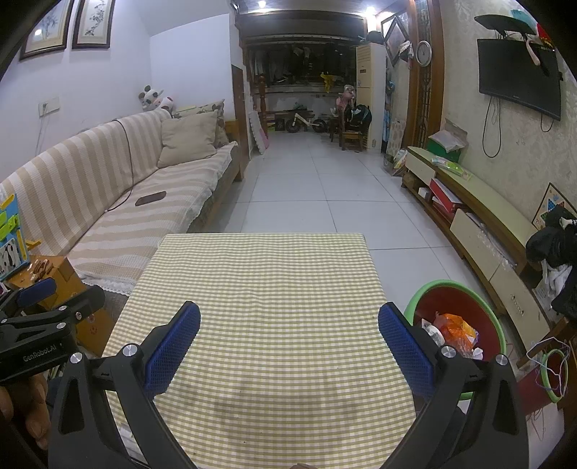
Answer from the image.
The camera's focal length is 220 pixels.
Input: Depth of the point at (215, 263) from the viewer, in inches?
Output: 19.0 inches
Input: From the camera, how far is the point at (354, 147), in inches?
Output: 114.8 inches
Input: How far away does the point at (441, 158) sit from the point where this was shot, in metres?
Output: 1.315 metres
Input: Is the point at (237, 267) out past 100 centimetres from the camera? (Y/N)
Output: N
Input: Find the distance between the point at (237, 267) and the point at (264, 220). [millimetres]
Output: 1011 millimetres
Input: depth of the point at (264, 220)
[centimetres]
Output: 146.5 centimetres
